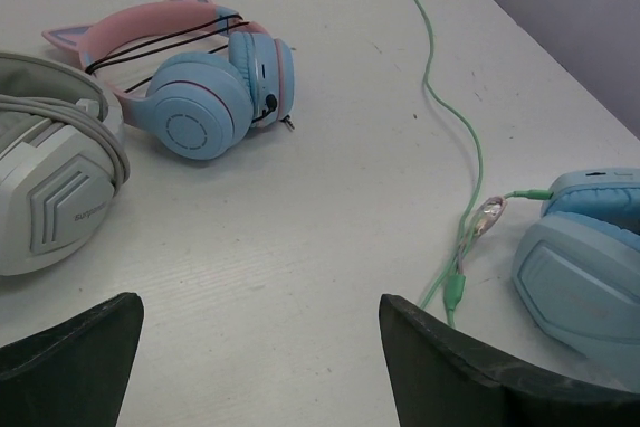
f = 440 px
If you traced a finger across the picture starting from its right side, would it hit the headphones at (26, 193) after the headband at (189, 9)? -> yes
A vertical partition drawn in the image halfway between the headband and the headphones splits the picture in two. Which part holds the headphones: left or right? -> left
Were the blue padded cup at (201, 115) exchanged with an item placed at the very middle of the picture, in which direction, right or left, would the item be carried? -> left
